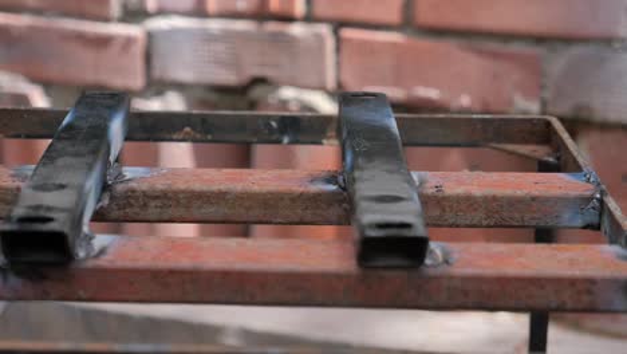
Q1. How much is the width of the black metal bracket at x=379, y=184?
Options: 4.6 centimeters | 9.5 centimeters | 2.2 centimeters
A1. 4.6 centimeters

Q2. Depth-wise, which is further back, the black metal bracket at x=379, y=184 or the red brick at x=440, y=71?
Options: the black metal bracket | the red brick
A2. the red brick

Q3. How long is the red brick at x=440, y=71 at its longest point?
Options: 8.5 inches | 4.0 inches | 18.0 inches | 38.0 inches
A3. 8.5 inches

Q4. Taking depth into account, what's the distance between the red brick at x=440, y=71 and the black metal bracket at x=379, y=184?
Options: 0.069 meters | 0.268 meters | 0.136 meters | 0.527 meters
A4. 0.527 meters

